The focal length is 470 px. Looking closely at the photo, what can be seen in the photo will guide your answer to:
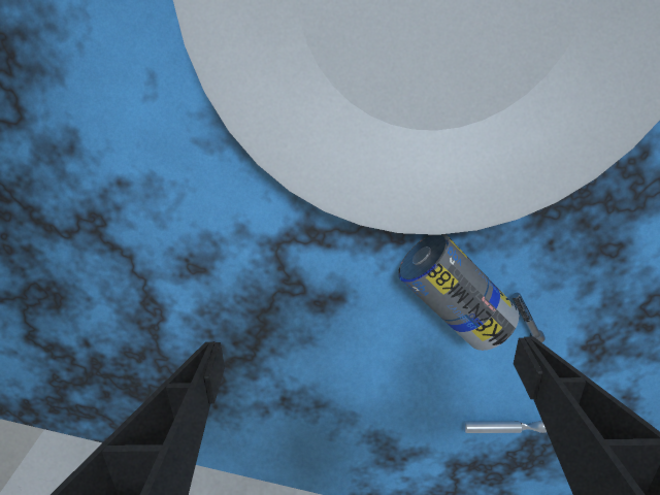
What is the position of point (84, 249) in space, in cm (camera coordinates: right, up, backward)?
(-13.8, -0.1, -26.3)

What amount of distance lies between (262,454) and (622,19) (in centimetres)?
33.0

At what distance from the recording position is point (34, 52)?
21.6cm

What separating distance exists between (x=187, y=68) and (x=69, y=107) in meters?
0.06

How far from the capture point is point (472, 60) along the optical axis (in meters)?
0.21

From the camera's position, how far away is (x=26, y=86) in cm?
22.3

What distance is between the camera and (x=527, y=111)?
0.22 m

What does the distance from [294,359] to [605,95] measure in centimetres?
21.9

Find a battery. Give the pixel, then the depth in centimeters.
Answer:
[459,292], 23.3 centimeters

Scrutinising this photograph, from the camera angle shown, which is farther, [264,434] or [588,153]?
[264,434]

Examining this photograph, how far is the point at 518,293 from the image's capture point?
0.27 meters

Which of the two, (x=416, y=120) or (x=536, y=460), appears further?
(x=536, y=460)

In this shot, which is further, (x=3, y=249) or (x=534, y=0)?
(x=3, y=249)

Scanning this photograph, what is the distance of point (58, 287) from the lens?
27.5 cm

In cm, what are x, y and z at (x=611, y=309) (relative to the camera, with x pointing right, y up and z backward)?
(16.5, -3.7, -27.4)

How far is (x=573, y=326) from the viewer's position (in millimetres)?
280

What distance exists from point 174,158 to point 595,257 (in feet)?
0.76

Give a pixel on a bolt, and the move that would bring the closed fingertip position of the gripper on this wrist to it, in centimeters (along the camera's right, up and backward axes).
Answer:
(528, 318), offset (10.2, -0.5, -11.1)

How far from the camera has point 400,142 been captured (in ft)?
0.74
